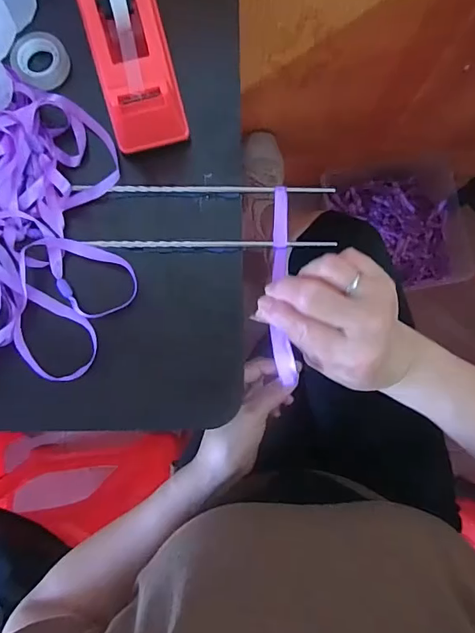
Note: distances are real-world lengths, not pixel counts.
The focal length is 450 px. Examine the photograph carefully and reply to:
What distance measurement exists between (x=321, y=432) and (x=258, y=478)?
0.094 m

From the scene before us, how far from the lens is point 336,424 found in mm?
514

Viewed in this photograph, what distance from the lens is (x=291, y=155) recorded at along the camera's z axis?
3.488 feet

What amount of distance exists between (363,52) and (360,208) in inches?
14.04

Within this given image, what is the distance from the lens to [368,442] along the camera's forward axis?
49.7 centimetres

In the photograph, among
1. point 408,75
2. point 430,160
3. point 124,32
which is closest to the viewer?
point 124,32

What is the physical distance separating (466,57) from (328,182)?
386mm

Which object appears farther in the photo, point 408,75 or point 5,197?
point 408,75

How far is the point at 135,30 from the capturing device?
0.343m

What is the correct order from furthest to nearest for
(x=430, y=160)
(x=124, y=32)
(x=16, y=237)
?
(x=430, y=160)
(x=16, y=237)
(x=124, y=32)

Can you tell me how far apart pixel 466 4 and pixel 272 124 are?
0.447 metres

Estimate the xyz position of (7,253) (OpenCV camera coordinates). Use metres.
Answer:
(-0.193, -0.053, 0.379)

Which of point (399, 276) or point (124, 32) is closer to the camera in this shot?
point (124, 32)

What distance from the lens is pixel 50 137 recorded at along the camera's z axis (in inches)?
15.19

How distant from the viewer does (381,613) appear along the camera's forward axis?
24.5 centimetres

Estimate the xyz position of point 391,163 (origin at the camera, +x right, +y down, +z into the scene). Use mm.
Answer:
(359, -357, 1055)

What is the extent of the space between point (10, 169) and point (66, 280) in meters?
0.098

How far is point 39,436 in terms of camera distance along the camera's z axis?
3.704ft

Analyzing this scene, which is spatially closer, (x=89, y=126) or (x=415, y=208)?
(x=89, y=126)

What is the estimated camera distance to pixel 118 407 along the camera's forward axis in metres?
0.383

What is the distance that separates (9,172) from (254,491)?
1.215 ft

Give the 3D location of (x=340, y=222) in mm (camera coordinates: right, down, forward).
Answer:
(130, -119, 572)

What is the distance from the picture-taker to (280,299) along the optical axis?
315 millimetres
